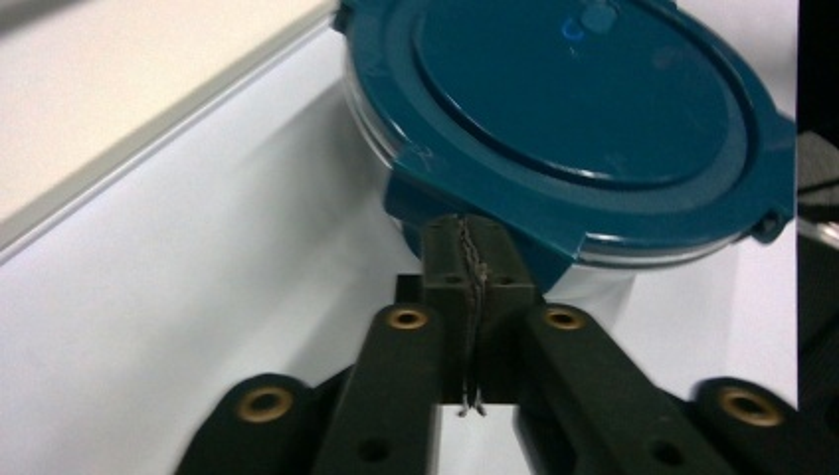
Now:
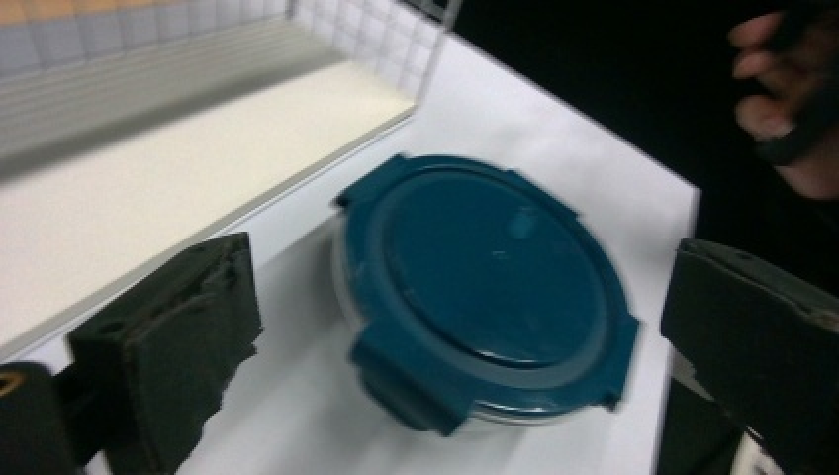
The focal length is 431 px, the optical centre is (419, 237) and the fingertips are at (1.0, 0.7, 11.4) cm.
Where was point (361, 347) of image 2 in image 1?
[397, 179]
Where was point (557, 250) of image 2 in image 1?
[653, 43]
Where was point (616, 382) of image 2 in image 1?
[782, 196]
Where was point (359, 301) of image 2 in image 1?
[387, 124]
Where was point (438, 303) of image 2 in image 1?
[500, 115]
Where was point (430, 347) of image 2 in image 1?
[499, 171]
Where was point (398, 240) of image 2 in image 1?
[429, 45]
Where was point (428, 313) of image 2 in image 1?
[486, 129]
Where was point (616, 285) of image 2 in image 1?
[749, 79]
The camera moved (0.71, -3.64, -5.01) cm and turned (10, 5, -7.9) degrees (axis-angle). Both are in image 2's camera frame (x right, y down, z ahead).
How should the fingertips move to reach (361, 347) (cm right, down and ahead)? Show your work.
Same point in image 1: (397, 179)
Lens distortion: small
Without the rotation = (397, 179) rotated by (-10, -5, 7.9) degrees = (362, 249)
Parallax in y = 249 − 347 = -98 px
Pixels from centre = 249 − 237 = 12 px
Depth = (focal length × move down − pixels from centre × move ahead) ÷ parallax = (431 × (-3.64) − 12 × (-5.01)) ÷ (-98) = (-1568.84 − (-60.12)) ÷ (-98) = -1508.72 ÷ (-98) = 15.4 cm
Right of the camera = (x − centre x) × depth ÷ focal length = (361 − 419) × 15.4 ÷ 431 = -2.1 cm
Down from the camera = (y − centre y) × depth ÷ focal length = (347 − 237) × 15.4 ÷ 431 = 3.9 cm
From the fingertips = (right, down, depth) − fingertips = (-2.1, 3.9, 15.4) − (1.0, 0.7, 11.4) = (-3.1, 3.2, 4.0) cm
Would the fingertips close on that exact spot? no
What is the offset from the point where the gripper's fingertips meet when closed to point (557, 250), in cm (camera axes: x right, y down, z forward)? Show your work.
Same point in image 1: (653, 43)
Lens distortion: small
Without the rotation = (653, 43) rotated by (-10, -5, 7.9) degrees = (613, 161)
Parallax in y = 161 − 250 = -89 px
Pixels from centre = 161 − 237 = -76 px
Depth = (focal length × move down − pixels from centre × move ahead) ÷ parallax = (431 × (-3.64) − (-76) × (-5.01)) ÷ (-89) = (-1568.84 − 380.76) ÷ (-89) = -1949.6 ÷ (-89) = 21.9 cm
Right of the camera = (x − centre x) × depth ÷ focal length = (557 − 419) × 21.9 ÷ 431 = 7.0 cm
Down from the camera = (y − centre y) × depth ÷ focal length = (250 − 237) × 21.9 ÷ 431 = 0.7 cm
From the fingertips = (right, down, depth) − fingertips = (7.0, 0.7, 21.9) − (1.0, 0.7, 11.4) = (6.0, 0.0, 10.5) cm
Would the fingertips close on that exact spot? no
